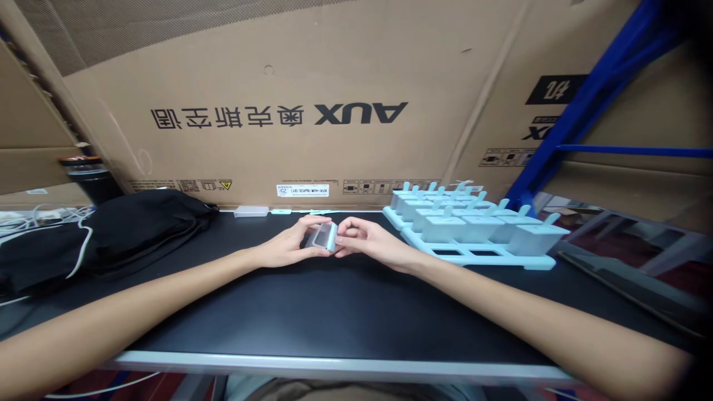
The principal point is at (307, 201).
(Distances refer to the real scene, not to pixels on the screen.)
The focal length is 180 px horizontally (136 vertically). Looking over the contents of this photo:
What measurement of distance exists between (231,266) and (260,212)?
0.263 metres

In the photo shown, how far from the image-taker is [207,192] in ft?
1.690

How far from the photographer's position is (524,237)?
11.27 inches

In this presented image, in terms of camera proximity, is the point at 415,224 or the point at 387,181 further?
the point at 387,181

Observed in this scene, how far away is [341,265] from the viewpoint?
299 mm

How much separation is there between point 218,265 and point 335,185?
351mm

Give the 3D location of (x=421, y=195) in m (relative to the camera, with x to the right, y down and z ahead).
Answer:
(0.248, -0.016, 0.384)

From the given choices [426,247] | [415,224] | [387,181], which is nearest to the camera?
[426,247]

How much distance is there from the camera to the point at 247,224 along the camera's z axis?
479 mm

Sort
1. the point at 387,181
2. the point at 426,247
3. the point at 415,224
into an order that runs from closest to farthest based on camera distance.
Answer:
1. the point at 426,247
2. the point at 415,224
3. the point at 387,181

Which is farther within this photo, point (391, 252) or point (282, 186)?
point (282, 186)

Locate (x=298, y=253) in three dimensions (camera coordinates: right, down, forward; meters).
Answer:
(-0.015, 0.109, 0.276)

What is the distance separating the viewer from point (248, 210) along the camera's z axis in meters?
0.504

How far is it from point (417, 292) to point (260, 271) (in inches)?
9.80

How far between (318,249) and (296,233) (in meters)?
0.046

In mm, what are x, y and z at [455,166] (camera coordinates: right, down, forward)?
(370, -114, 443)

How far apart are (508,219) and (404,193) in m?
0.180

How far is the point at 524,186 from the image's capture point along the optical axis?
0.453m

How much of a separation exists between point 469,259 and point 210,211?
1.820 ft

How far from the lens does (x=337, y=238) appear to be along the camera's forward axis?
28.3cm

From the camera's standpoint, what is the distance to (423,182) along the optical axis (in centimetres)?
46.6

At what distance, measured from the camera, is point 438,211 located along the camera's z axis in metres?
0.336

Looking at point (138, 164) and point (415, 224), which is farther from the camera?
point (138, 164)
